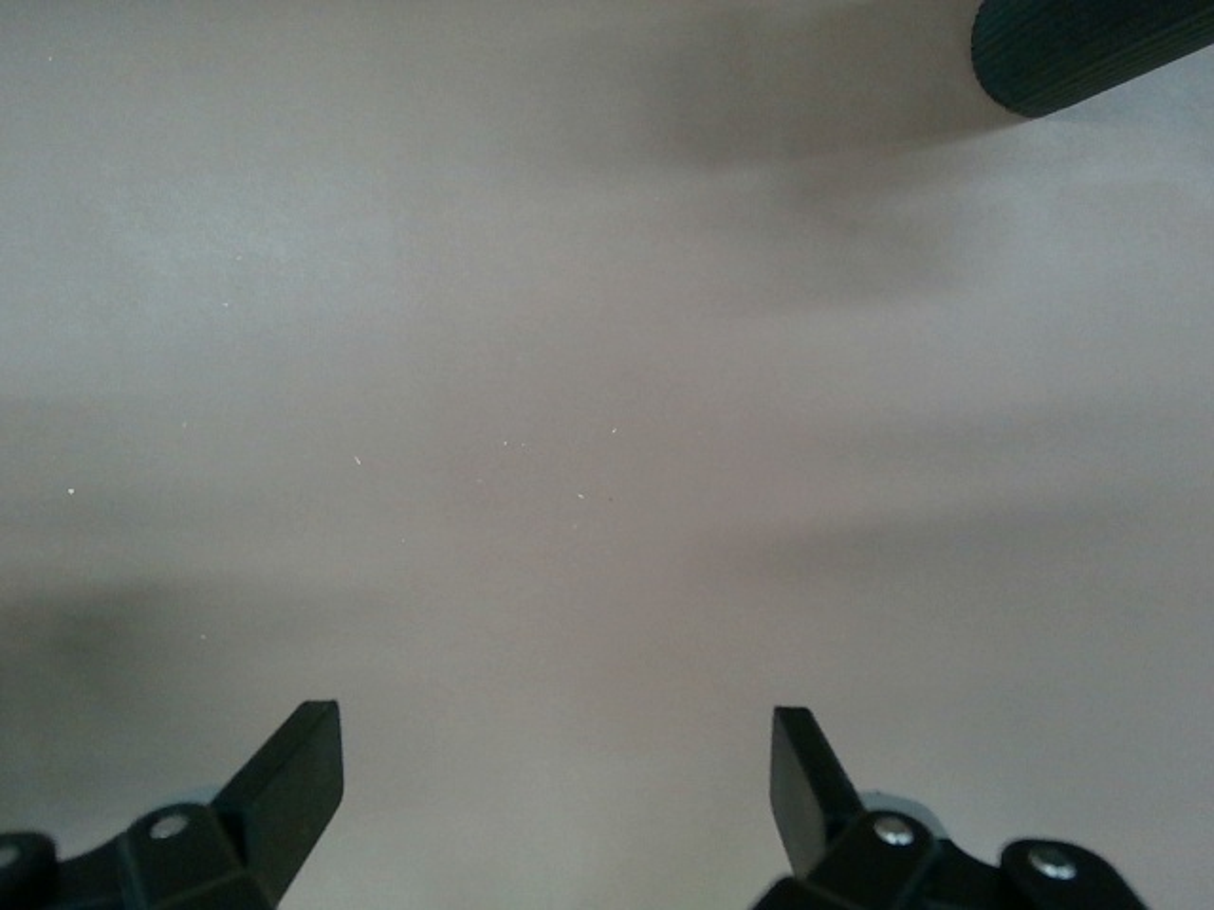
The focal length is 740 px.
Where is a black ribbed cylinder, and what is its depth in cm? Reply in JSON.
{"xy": [1048, 55], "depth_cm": 41.5}
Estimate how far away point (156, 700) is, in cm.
58.8
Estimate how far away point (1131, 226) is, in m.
0.51
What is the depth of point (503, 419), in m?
0.54
